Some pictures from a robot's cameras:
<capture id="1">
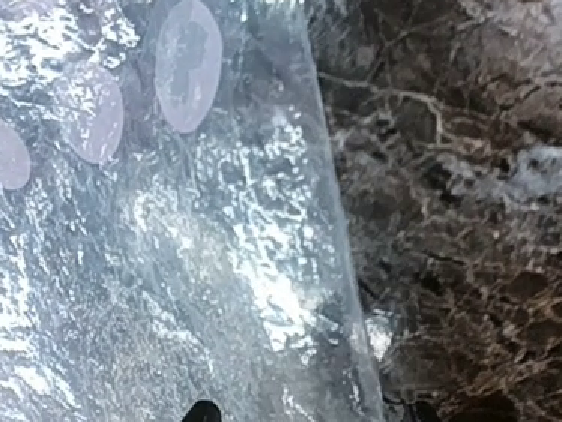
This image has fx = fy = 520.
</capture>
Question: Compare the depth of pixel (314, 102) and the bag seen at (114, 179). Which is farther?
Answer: The bag seen at (114, 179) sits farther back.

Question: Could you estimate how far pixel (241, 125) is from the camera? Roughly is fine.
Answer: Around 11 cm.

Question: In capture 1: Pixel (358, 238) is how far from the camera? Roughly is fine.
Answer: Approximately 10 cm.

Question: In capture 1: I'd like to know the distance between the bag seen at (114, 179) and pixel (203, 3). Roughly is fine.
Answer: Just about 5 cm.

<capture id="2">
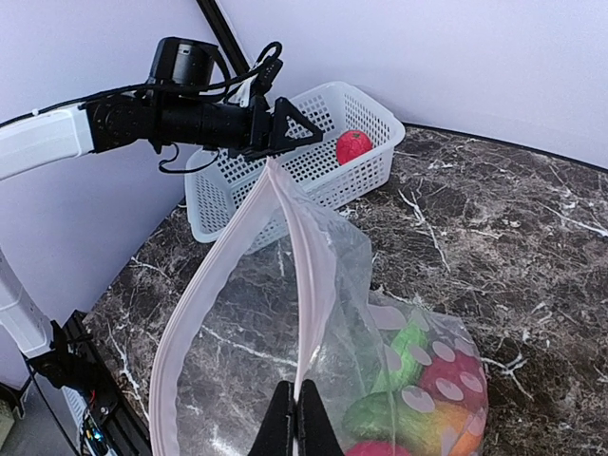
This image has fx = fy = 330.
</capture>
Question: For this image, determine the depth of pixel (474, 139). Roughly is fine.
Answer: Close to 52 cm.

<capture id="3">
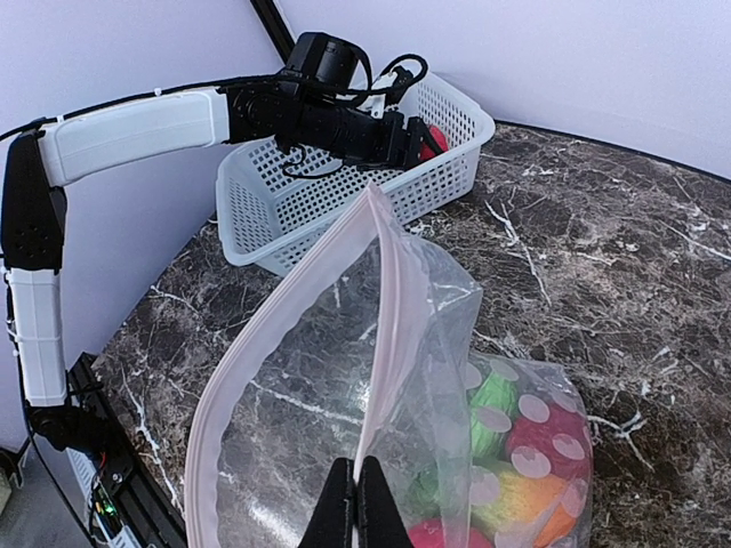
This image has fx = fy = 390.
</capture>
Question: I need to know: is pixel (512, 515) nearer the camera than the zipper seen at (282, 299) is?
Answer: No.

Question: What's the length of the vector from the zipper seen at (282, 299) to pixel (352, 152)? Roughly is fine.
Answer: Roughly 33 cm.

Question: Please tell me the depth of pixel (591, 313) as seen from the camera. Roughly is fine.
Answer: 35 cm, roughly.

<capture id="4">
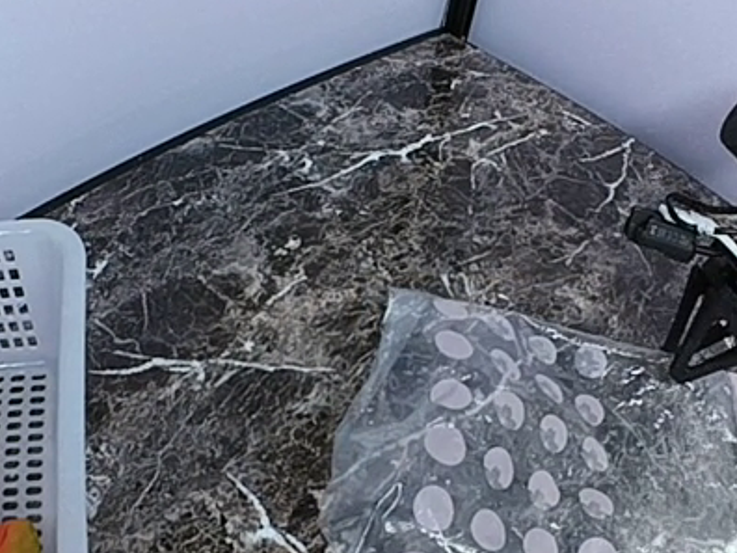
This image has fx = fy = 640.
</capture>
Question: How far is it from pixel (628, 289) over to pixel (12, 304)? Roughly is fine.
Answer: 50 cm or so.

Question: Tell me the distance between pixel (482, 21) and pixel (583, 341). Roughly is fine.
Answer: Somewhere around 57 cm.

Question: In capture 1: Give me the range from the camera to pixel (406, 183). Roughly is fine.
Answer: 10 cm from the camera.

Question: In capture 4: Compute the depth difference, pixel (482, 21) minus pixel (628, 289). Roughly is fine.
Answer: 33 cm more distance.

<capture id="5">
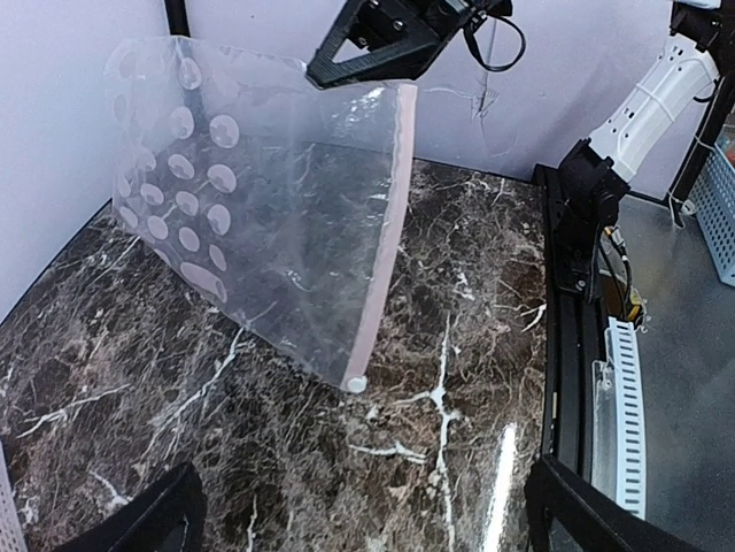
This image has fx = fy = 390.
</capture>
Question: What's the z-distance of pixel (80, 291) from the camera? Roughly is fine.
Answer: 45 cm, roughly.

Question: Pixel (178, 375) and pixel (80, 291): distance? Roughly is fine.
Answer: Just about 22 cm.

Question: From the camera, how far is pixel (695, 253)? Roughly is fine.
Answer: Its depth is about 51 cm.

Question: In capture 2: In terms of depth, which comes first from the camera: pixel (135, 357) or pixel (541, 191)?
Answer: That would be pixel (541, 191).

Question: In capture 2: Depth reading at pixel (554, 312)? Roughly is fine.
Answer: Somewhere near 30 cm.

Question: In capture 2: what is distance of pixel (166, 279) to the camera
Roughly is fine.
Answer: The camera is 57 cm from pixel (166, 279).

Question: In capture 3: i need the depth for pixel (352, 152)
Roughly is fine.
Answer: Looks like 44 cm.

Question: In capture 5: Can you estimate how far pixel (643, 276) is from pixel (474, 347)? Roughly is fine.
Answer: ~31 cm

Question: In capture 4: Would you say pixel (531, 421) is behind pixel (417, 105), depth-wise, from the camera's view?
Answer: No.

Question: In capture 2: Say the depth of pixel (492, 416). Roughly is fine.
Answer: The depth is 26 cm.

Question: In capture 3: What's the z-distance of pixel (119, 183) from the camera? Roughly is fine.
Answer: Maybe 58 cm.

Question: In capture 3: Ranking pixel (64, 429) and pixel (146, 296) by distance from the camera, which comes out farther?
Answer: Pixel (146, 296) is further.

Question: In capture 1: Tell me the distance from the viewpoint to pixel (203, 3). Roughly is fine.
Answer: Pixel (203, 3) sits about 11 cm away.

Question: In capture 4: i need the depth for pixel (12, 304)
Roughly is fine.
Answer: Maybe 36 cm.

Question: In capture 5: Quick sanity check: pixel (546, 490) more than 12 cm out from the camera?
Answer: No.

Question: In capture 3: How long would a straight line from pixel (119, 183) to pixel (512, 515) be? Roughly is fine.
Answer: Around 70 cm, point to point.

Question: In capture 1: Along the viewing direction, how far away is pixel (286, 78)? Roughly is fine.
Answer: Depth: 10 cm.

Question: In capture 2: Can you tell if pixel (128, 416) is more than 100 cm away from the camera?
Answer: No.

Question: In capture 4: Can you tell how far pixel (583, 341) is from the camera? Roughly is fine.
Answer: It's 50 cm away.

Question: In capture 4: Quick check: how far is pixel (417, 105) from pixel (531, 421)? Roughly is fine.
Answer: 39 cm or so.

